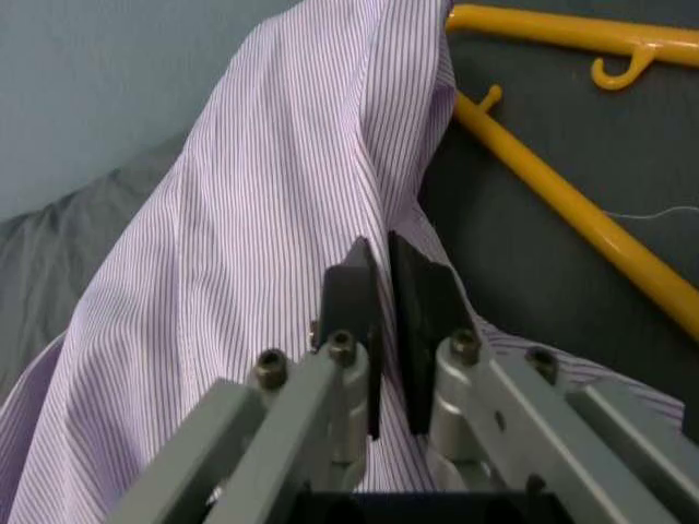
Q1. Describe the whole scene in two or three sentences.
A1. A gripper with black fingertips and grey linkages reaches in from the bottom of the view towards a piece of light purple and white striped cloth, which looks like a shirt. The cloth lies in loose folds on a dark grey surface, with a pale wall-like area at the upper left. On the right are yellow bars with small hooks, which look like parts of clothes hangers.

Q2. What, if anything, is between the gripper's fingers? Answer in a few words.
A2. A fold of striped fabric.

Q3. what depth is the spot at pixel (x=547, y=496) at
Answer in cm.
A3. 6.0 cm

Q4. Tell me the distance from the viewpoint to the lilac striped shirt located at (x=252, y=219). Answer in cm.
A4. 16.0 cm

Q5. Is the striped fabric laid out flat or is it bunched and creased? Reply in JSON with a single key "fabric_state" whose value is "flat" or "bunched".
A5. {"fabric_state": "bunched"}

